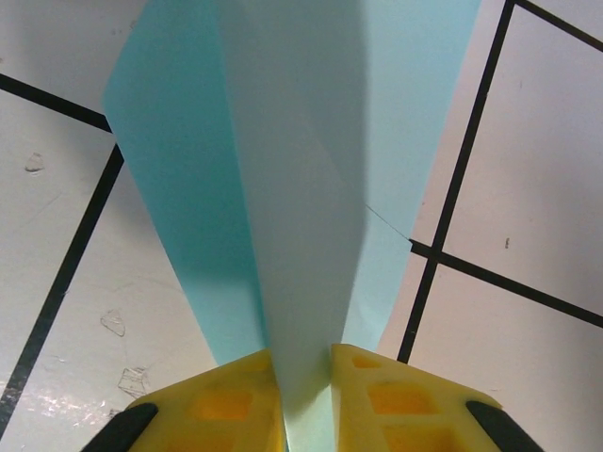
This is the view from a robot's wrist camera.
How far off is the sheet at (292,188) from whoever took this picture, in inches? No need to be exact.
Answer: 4 inches
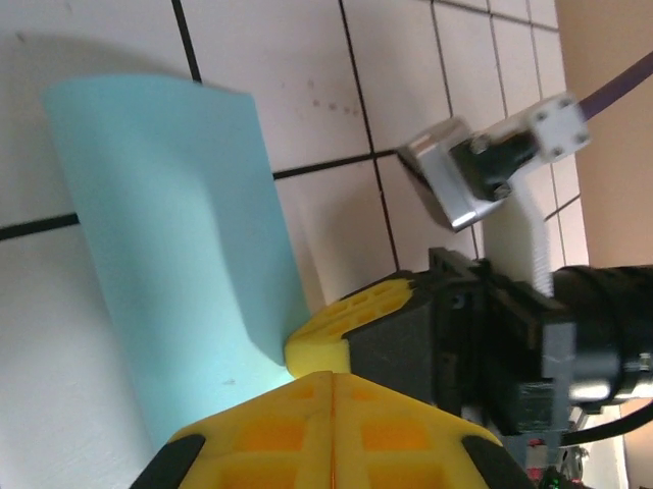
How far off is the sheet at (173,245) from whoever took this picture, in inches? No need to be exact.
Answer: 6 inches
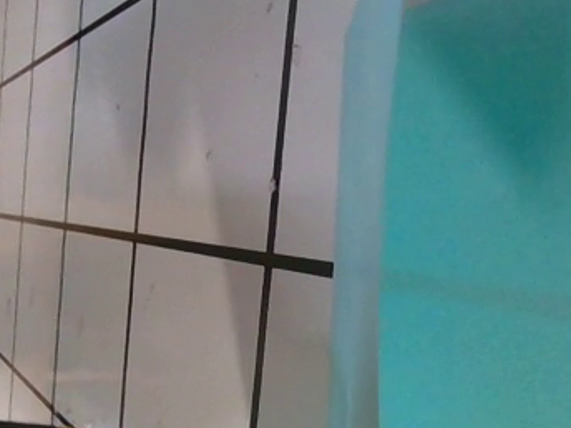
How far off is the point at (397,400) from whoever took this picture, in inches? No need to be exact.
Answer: 5 inches
